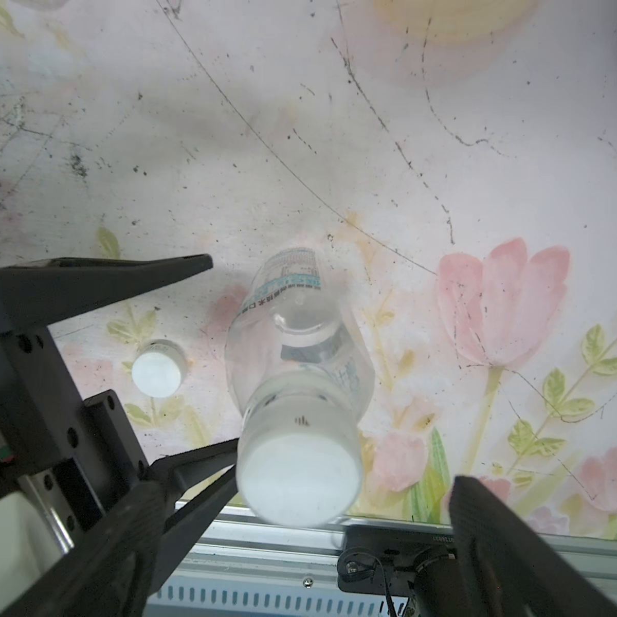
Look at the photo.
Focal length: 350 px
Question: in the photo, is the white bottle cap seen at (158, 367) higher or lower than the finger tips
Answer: higher

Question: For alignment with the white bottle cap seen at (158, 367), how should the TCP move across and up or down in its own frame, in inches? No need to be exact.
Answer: 5 inches left / 3 inches down

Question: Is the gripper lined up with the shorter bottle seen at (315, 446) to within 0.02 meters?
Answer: yes

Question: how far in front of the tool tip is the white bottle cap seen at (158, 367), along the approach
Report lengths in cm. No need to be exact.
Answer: 16 centimeters

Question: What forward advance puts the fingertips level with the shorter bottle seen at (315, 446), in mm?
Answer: 11 millimeters

